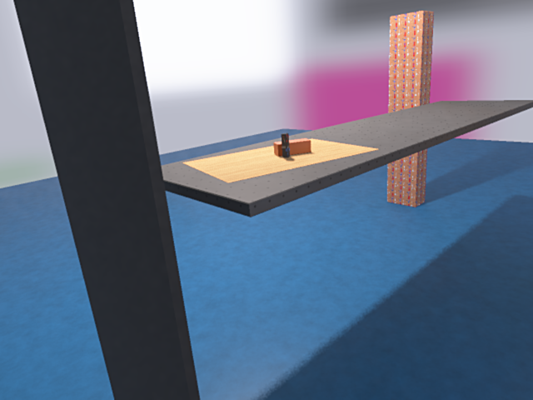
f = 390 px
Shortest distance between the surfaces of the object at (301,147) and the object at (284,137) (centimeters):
0.9
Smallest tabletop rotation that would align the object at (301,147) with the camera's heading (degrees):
75
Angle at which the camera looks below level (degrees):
18
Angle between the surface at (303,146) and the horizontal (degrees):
89
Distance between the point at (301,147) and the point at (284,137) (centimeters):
8.0
